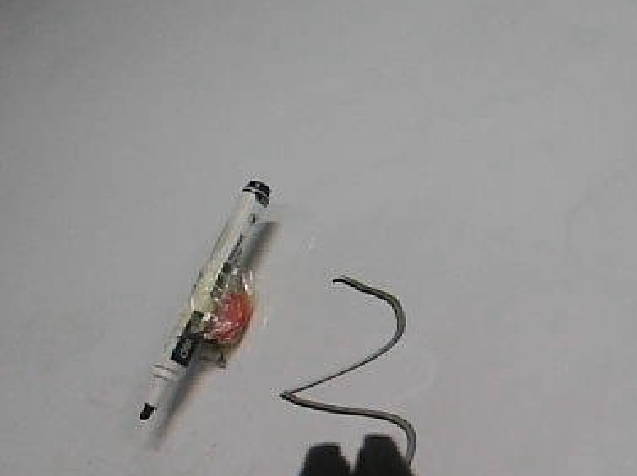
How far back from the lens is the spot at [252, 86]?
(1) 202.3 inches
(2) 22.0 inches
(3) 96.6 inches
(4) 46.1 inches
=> (2)
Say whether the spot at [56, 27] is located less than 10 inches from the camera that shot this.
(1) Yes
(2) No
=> (2)
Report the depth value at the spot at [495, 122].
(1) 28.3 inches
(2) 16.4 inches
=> (2)
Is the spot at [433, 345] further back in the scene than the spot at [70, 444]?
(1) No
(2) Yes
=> (1)
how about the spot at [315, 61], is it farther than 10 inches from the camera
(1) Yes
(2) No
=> (1)
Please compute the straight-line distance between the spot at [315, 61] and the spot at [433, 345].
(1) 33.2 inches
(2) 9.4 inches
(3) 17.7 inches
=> (2)
